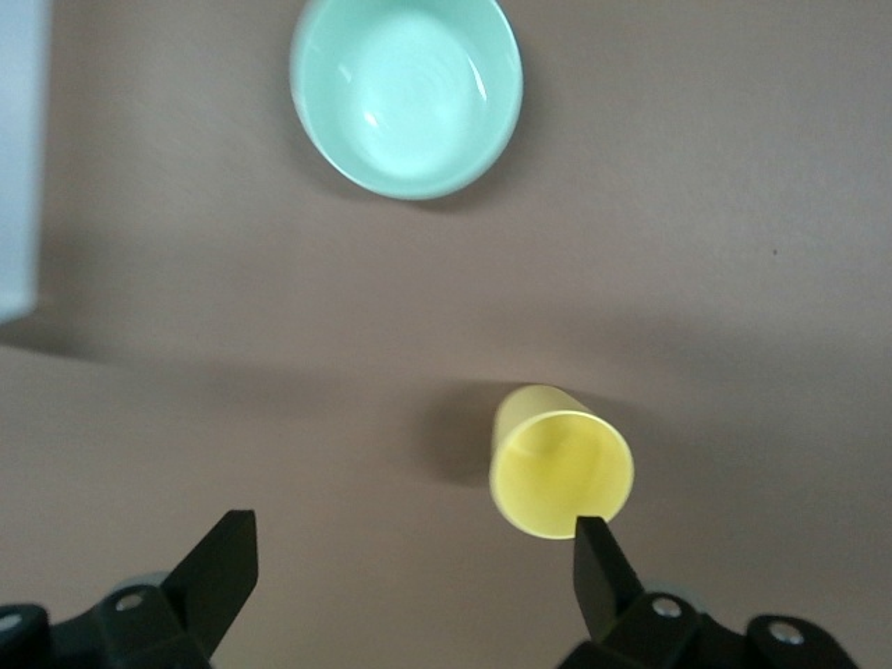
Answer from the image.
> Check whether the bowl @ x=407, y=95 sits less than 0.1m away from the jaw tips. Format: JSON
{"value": false}
